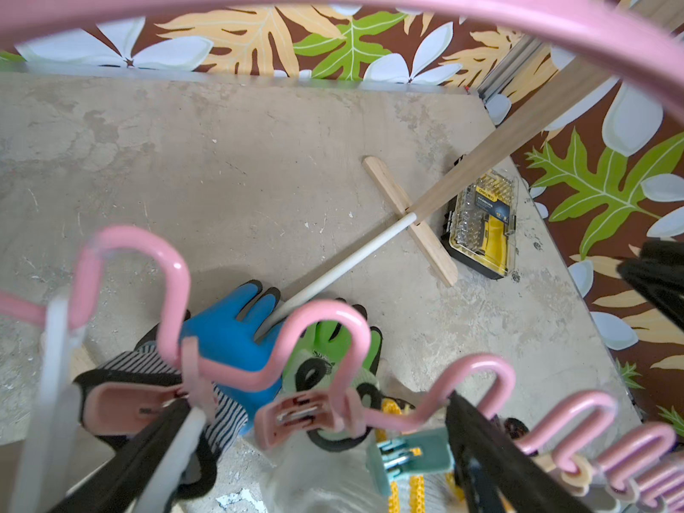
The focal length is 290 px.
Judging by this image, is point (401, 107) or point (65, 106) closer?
point (65, 106)

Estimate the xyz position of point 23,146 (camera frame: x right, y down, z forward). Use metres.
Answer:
(-0.347, -0.112, 0.289)

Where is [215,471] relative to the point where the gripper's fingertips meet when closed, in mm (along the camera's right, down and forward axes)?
(-46, 32, 18)

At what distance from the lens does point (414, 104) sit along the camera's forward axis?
22.17 inches

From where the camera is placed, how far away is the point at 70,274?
0.888 ft

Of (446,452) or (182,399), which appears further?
(446,452)

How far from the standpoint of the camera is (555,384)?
46.6cm

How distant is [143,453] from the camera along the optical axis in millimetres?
68

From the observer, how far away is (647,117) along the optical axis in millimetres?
498

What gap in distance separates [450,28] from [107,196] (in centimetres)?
59.8

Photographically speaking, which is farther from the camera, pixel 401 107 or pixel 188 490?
pixel 401 107

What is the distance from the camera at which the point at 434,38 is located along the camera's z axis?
530 mm

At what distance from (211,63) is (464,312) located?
0.52 meters

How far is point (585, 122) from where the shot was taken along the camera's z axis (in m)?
0.57

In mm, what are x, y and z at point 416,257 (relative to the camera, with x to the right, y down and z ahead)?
(111, 2, 443)

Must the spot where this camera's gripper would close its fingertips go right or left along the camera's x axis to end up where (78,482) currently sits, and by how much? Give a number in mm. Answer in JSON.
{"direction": "left", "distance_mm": 118}

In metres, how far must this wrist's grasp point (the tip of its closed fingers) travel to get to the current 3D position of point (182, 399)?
0.05

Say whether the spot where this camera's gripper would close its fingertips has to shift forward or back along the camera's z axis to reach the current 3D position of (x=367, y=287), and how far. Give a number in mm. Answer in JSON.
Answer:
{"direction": "forward", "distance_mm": 298}

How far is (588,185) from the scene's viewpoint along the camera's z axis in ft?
1.91

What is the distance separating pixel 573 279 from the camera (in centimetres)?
57.7

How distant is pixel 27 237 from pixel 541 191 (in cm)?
85.5

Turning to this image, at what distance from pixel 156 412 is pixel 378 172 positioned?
419 mm

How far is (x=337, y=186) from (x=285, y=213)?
0.310 feet

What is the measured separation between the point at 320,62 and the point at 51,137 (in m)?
0.39

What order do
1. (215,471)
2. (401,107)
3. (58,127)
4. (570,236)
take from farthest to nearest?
(570,236), (401,107), (58,127), (215,471)

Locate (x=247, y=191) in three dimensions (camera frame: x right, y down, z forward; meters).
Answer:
(-0.126, -0.080, 0.372)

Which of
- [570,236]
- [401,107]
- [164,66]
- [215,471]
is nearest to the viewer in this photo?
[215,471]
